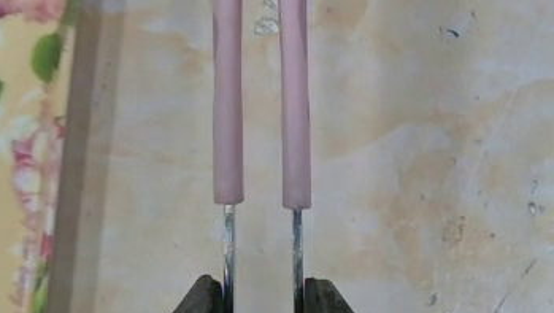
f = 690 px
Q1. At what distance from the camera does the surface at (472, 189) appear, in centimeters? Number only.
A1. 21.5

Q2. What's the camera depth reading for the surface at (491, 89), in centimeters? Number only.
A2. 21.8

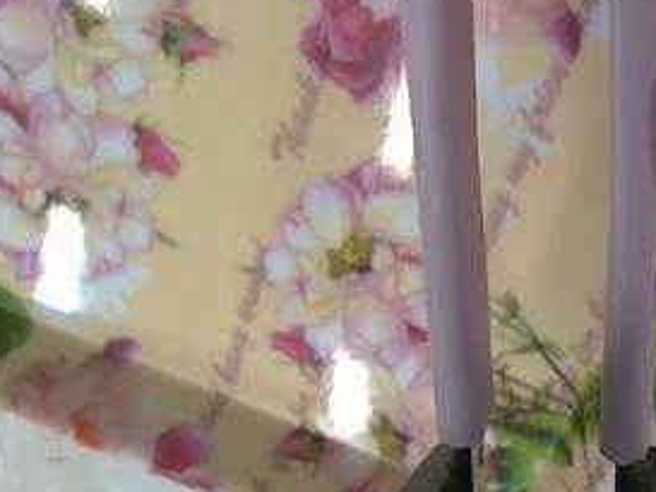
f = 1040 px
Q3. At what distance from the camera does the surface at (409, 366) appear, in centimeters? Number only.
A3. 18.6

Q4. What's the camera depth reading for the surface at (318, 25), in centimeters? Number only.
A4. 16.2

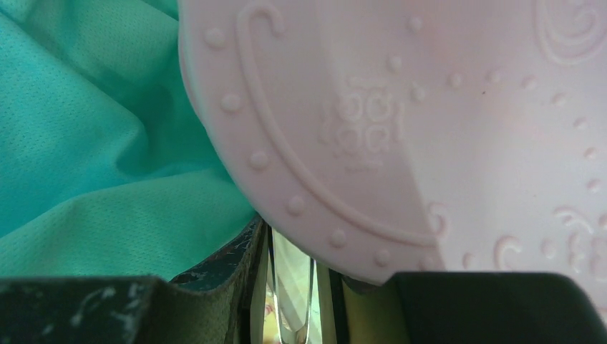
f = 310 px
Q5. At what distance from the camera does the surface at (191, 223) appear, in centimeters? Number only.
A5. 12.7

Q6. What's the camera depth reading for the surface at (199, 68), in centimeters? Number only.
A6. 7.0

